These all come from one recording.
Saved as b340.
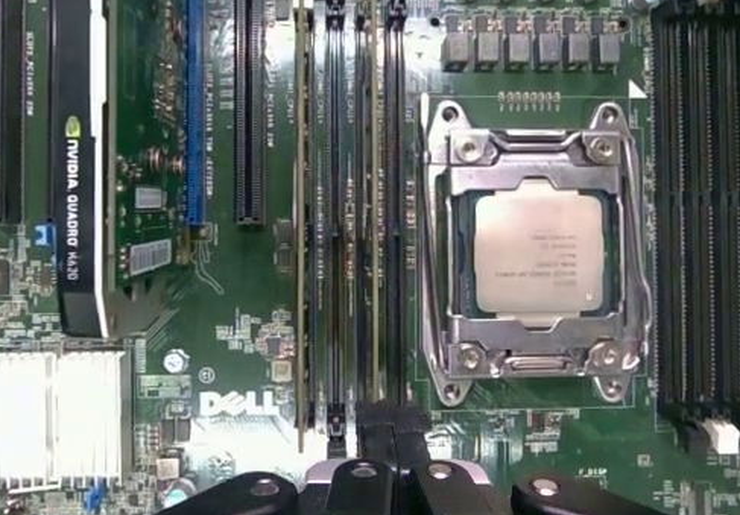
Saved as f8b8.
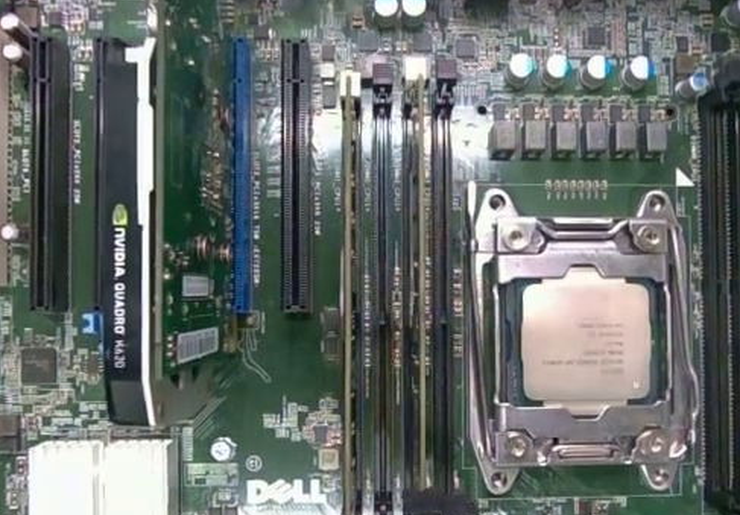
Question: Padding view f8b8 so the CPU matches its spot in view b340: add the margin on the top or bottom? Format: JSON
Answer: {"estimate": "bottom"}

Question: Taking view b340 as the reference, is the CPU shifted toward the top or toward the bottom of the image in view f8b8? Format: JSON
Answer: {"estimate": "toward the bottom"}

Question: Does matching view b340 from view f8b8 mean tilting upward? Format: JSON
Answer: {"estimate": "no"}

